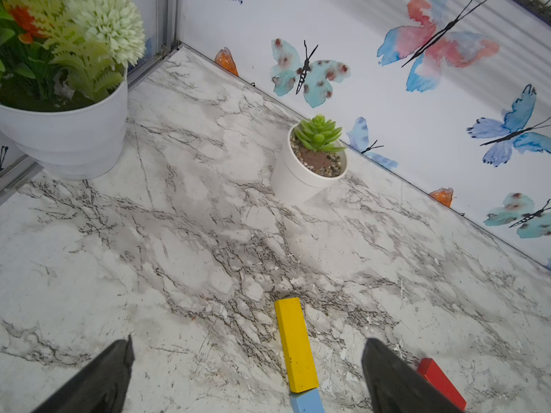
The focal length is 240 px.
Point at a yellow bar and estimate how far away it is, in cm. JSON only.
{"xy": [301, 369], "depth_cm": 26.3}
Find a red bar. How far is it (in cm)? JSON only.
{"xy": [430, 370], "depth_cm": 30.9}
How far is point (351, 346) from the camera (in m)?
0.307
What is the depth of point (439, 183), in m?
0.511
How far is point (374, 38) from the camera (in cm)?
38.0
